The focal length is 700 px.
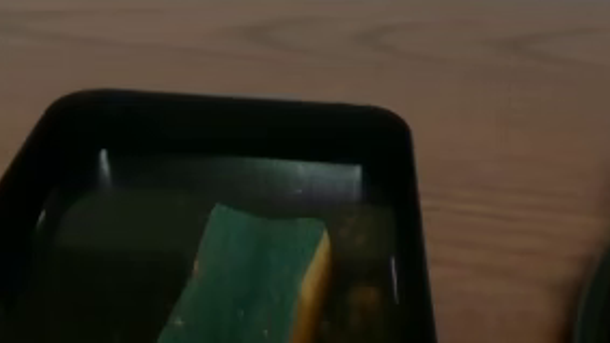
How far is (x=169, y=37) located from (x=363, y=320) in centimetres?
28.4

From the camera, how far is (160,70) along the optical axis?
18.46 inches

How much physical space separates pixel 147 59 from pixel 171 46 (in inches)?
0.94

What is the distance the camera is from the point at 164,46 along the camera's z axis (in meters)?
0.497

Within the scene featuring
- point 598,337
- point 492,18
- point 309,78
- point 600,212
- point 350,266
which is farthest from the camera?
point 492,18

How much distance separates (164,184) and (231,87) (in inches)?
4.22

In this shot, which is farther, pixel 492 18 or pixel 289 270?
pixel 492 18

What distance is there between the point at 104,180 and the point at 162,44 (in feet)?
0.522

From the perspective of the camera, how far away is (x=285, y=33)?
1.708 feet

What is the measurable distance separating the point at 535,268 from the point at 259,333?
146 millimetres

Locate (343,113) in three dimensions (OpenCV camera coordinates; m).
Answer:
(0.020, -0.031, 0.361)

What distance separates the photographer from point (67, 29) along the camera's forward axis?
513mm

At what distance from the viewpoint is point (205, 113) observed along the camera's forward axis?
36.7 centimetres

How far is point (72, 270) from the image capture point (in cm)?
32.3

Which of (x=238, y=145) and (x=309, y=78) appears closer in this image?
(x=238, y=145)

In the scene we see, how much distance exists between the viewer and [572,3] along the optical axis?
1.925 feet

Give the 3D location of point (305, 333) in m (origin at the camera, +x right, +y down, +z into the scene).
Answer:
(0.000, 0.061, 0.278)

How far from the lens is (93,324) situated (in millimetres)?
300

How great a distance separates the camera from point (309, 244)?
30.5cm

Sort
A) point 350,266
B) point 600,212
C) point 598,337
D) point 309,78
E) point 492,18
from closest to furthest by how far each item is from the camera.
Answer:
point 598,337
point 350,266
point 600,212
point 309,78
point 492,18

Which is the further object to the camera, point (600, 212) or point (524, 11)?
point (524, 11)

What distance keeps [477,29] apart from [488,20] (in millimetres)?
19

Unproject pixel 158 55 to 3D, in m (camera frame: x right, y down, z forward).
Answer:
(-0.103, -0.082, 0.488)
